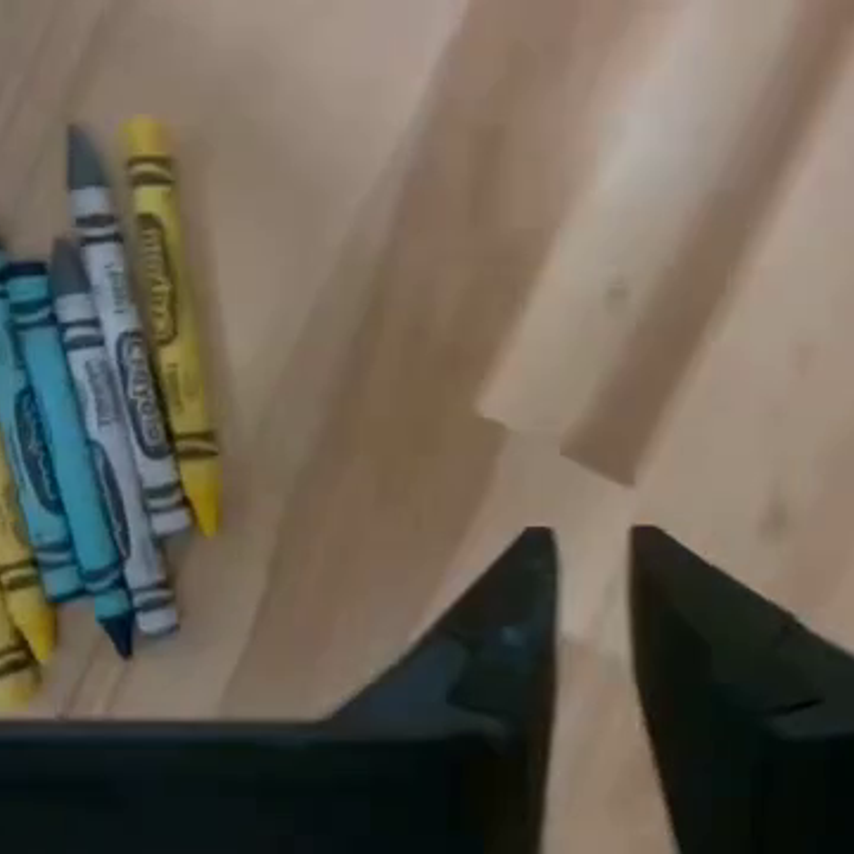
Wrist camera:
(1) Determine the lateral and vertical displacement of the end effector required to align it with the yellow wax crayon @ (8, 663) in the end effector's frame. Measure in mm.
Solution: To center the yellow wax crayon @ (8, 663) on the tool axis, the gripper moves 126 mm left and 51 mm down.
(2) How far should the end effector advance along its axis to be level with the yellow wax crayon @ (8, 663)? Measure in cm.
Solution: Close to 4.6 cm.
